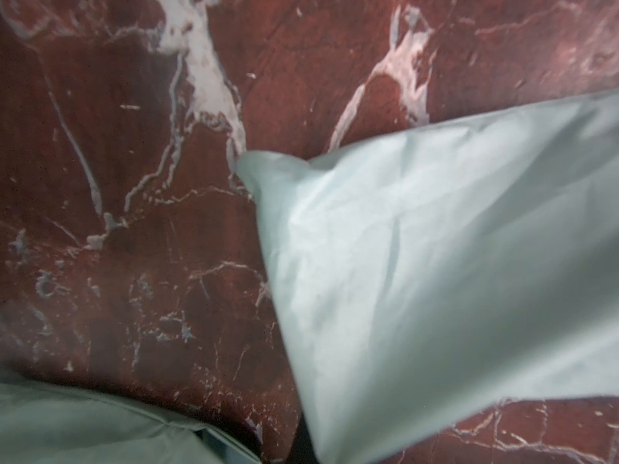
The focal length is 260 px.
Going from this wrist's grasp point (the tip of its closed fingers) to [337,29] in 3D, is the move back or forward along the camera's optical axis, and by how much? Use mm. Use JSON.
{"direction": "back", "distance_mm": 17}

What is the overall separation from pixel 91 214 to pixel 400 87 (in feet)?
0.45

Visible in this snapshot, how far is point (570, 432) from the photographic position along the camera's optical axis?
9.7cm

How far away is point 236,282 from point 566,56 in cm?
13.0

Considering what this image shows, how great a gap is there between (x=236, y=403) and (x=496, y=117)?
0.522 ft

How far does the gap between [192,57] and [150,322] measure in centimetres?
11.2

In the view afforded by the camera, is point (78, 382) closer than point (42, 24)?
No

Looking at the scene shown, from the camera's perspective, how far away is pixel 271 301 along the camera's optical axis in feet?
0.37

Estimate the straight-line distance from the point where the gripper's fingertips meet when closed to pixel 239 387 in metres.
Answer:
0.06

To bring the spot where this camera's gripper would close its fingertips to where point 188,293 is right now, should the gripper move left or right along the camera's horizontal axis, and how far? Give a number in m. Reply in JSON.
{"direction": "left", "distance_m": 0.061}

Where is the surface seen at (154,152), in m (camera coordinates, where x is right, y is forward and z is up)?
(-0.060, 0.105, 0.029)

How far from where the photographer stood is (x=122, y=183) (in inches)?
4.44

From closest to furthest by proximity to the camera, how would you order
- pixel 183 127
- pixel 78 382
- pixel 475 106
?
pixel 475 106, pixel 183 127, pixel 78 382

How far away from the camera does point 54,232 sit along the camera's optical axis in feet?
0.42

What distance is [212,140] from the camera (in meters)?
0.10

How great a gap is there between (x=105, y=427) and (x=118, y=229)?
9.6 cm

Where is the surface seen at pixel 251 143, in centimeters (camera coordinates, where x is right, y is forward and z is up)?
(-2.0, 9.5, 3.0)

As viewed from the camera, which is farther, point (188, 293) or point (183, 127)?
point (188, 293)

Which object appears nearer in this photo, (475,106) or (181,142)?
(475,106)

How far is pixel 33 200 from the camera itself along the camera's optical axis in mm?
127

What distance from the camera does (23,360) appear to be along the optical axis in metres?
0.17

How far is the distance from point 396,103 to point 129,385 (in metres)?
0.19

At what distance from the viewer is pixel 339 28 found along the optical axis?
7.8 centimetres

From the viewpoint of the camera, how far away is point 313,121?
0.09m

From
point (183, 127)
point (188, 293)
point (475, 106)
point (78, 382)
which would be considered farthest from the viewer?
point (78, 382)

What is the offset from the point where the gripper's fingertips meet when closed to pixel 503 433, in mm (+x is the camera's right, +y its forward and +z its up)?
(75, 9, -30)

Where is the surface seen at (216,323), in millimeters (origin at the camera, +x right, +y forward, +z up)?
(-43, 123, -39)
